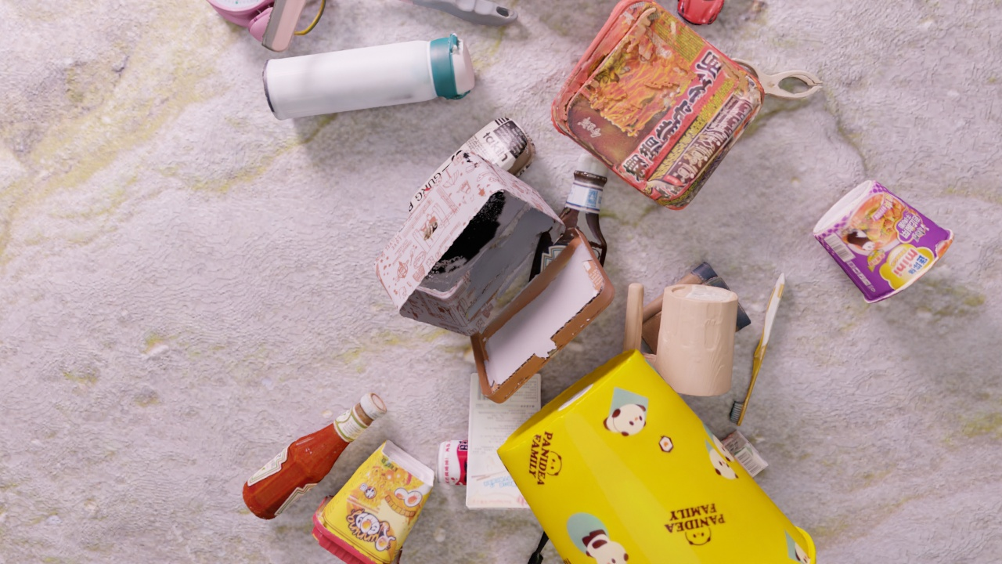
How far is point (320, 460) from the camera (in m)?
0.848
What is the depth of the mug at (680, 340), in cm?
79.5
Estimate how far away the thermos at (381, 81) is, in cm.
79.7
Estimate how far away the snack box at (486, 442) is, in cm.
83.7
